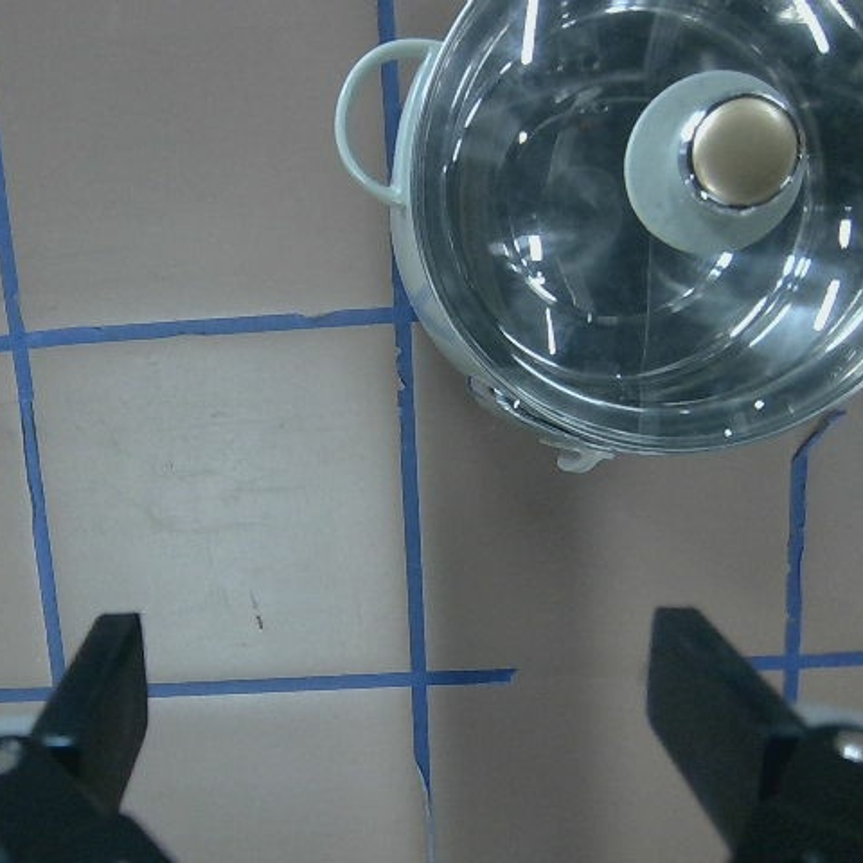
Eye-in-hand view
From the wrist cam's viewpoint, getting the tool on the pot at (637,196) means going up.
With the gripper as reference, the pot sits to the right.
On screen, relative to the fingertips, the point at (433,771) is lower.
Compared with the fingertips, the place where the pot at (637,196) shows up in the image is higher.
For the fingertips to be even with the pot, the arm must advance 20 centimetres.
